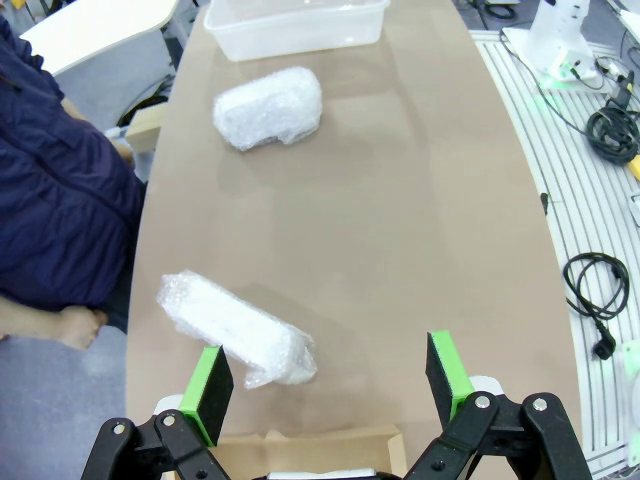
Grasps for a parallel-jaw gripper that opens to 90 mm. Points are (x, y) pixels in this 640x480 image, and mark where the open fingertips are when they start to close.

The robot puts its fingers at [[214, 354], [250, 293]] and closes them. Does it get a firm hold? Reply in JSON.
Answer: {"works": true}

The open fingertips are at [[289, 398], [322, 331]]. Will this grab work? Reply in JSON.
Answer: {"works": false, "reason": "slips"}

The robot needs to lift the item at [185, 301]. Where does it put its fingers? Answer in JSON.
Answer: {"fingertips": [[211, 352], [245, 291]]}

